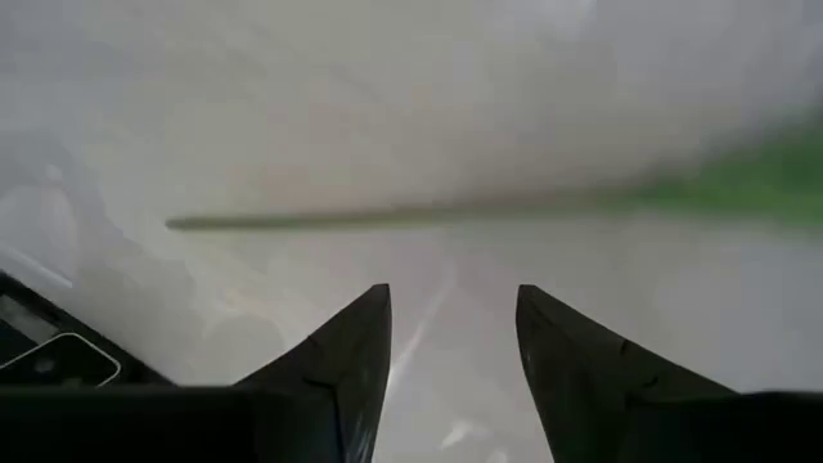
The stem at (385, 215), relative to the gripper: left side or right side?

Left, I think.

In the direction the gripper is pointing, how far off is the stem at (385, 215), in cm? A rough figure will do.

Looks like 7 centimeters.

